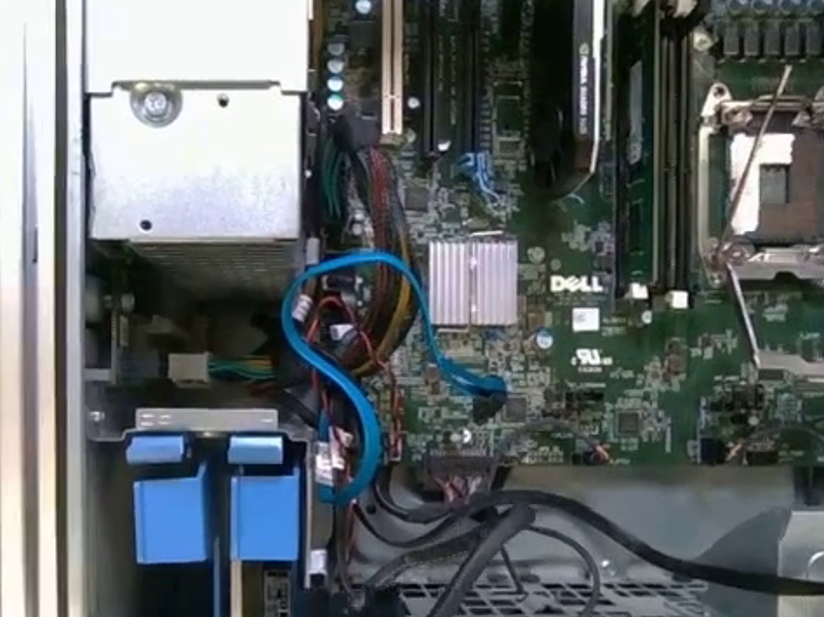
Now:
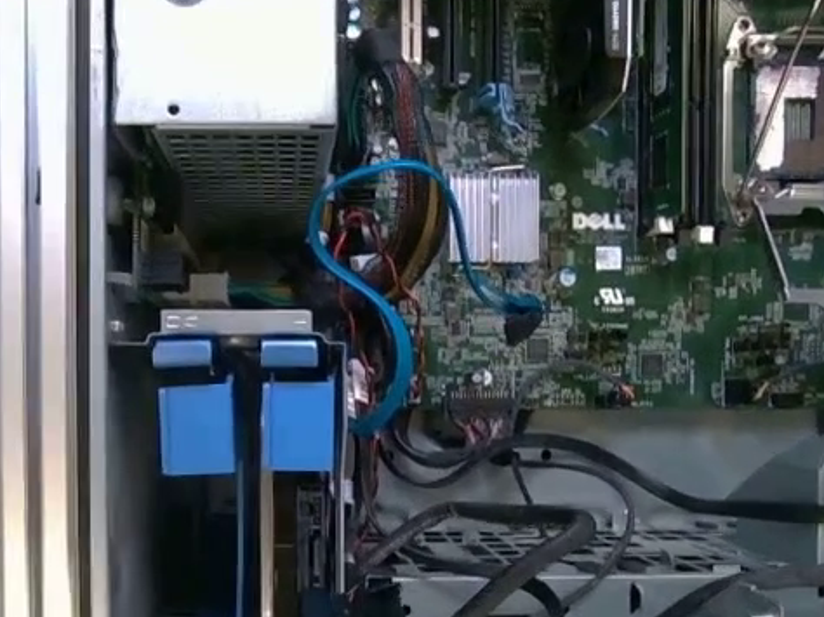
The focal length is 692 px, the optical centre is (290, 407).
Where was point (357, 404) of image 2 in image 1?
[334, 471]
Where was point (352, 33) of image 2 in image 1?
[334, 104]
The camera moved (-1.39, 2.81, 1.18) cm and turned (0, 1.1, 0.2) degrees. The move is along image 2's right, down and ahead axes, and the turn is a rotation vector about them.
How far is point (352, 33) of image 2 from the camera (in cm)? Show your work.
Match in image 1: (334, 104)
Lens distortion: small
With the camera's turn undone = (334, 104) rotated by (0, -1.1, -0.2) degrees = (320, 104)
Shift in y = 104 - 33 = 71 px
Pixels from centre = 104 - 407 = -303 px
Depth = (focal length * move down - pixels from centre * move ahead) / shift = (692 * 2.81 - (-303) * 1.18) / 71 = (1944.52 - (-357.54)) / 71 = 2302.06 / 71 = 32.4 cm
